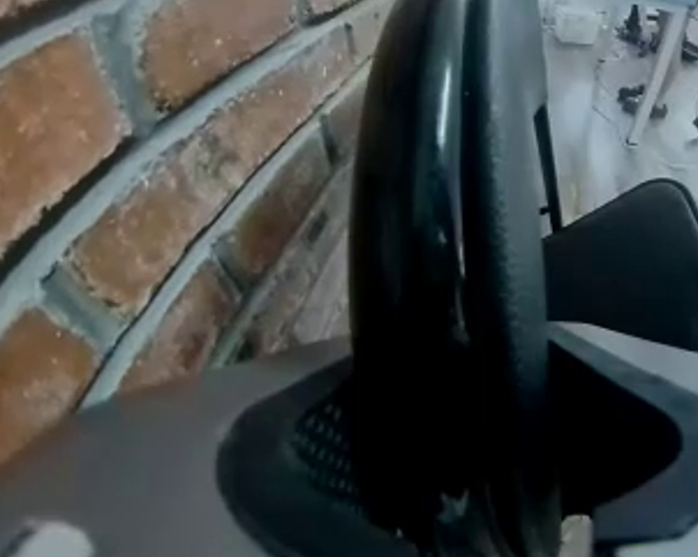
camera to the backrest near x=449, y=220 distance pls
A) 8 cm
B) 5 cm
C) 3 cm
D) 2 cm
Answer: A)
Report the depth value at the spot at x=255, y=181.
A) 15 cm
B) 30 cm
C) 21 cm
D) 42 cm
Answer: C)
I want to know how far the spot at x=449, y=220 is from the camera.
A) 27 cm
B) 14 cm
C) 8 cm
Answer: C)
the spot at x=347, y=112 vs the spot at x=417, y=75, which is further away
A) the spot at x=417, y=75
B) the spot at x=347, y=112
Answer: B)
